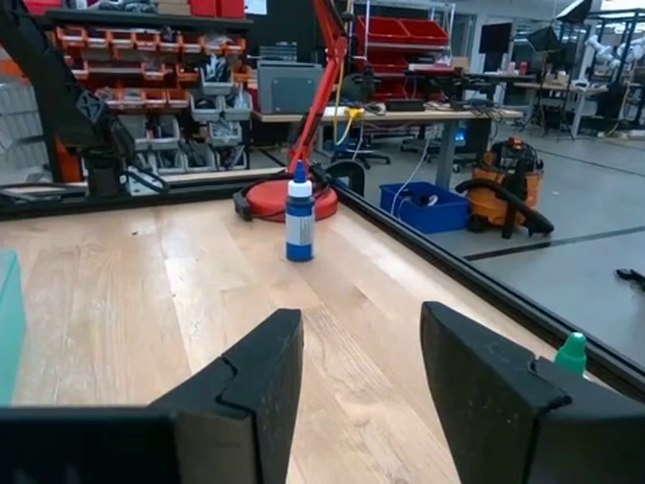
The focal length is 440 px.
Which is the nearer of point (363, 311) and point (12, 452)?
point (12, 452)

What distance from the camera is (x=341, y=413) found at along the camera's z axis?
309mm

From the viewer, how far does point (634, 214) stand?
11.118 ft

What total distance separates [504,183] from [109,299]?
285.9 centimetres

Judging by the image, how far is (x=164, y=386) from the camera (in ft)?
1.072

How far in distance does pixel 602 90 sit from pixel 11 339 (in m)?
5.856

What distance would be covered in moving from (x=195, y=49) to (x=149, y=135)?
510mm

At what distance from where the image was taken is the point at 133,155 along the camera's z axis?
68.5 cm

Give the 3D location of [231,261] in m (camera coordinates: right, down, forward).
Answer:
(-0.109, 0.023, 0.524)

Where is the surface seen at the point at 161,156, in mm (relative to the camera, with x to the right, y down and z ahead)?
(-862, -458, 2326)

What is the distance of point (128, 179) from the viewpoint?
0.710 metres

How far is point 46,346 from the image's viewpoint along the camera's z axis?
1.200 ft

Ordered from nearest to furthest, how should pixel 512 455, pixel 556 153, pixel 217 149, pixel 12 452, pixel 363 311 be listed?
pixel 12 452 → pixel 512 455 → pixel 363 311 → pixel 217 149 → pixel 556 153

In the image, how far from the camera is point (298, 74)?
7.569ft

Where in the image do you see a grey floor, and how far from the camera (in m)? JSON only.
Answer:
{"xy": [641, 256], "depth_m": 2.734}

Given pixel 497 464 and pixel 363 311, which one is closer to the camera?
pixel 497 464

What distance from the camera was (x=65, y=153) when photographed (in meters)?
2.412

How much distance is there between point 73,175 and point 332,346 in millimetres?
2564
